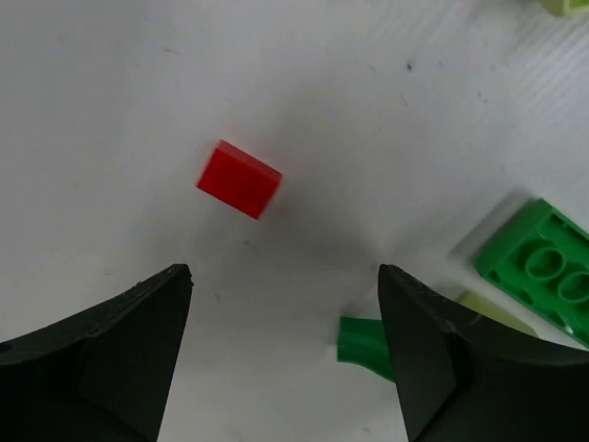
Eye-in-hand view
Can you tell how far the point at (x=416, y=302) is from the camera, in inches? 4.0in or so.
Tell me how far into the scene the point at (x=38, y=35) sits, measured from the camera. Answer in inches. Estimated at 5.0in.
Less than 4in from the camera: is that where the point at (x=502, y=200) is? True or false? false
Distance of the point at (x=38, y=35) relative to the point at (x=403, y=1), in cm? Straight line: 11.1cm.
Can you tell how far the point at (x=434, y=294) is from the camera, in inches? Somewhere near 4.3in.
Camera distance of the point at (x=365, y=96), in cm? The camera is 12.7cm from the point at (x=365, y=96).
